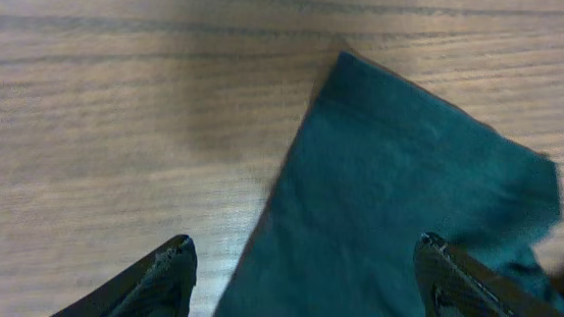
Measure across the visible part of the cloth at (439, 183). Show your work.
Real size ~ 15.1 cm
Opposite edges: (276, 185), (557, 183)
Size in pixels = sqrt((557 - 276)**2 + (185 - 183)**2) = 281 px
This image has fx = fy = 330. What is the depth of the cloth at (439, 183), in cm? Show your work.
Distance from the camera = focal length * real size / size in pixels = 330 * 15.1 / 281 = 17.7 cm
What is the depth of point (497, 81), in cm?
17.3
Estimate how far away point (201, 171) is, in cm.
16.7
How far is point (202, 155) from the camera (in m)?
0.166
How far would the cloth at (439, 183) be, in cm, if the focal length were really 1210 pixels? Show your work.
Distance from the camera = focal length * real size / size in pixels = 1210 * 15.1 / 281 = 65.0 cm
